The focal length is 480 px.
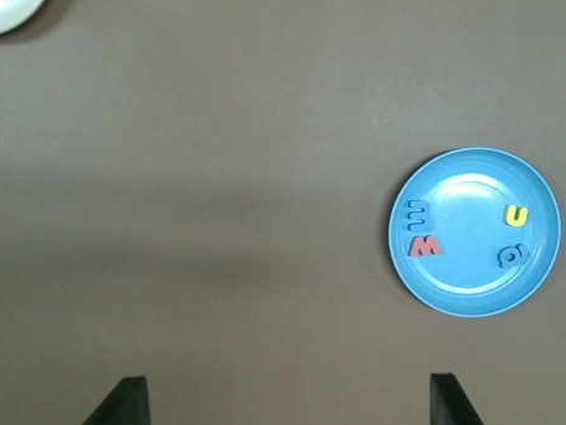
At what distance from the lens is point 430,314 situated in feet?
1.854

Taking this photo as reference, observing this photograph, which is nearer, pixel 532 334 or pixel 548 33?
pixel 548 33

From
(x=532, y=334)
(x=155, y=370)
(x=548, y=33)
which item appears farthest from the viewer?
(x=155, y=370)

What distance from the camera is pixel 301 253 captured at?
572 mm

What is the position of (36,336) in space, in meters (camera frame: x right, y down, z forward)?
(-0.305, 0.154, 0.618)

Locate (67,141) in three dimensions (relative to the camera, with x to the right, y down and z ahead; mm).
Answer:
(-254, -84, 583)

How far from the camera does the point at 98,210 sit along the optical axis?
23.24 inches

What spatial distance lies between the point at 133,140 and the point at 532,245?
48.4 cm

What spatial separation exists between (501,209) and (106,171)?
46.8 centimetres

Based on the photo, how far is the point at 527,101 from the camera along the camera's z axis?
52.4 centimetres

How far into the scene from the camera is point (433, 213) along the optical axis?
1.795 feet

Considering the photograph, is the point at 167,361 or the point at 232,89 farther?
the point at 167,361

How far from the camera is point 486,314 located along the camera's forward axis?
0.533m

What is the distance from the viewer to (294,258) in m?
0.574

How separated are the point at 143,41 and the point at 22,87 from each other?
0.154 metres

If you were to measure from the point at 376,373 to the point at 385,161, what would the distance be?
0.260 m

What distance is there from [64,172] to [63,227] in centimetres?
6.7

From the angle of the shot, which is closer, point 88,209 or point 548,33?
point 548,33

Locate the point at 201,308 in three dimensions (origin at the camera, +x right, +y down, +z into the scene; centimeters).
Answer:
(-9.8, 11.6, 59.3)

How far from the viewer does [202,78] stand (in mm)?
558

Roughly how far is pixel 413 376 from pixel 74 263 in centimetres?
43.7

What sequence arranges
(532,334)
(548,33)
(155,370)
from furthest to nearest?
(155,370), (532,334), (548,33)

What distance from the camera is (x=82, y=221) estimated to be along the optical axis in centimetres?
59.4
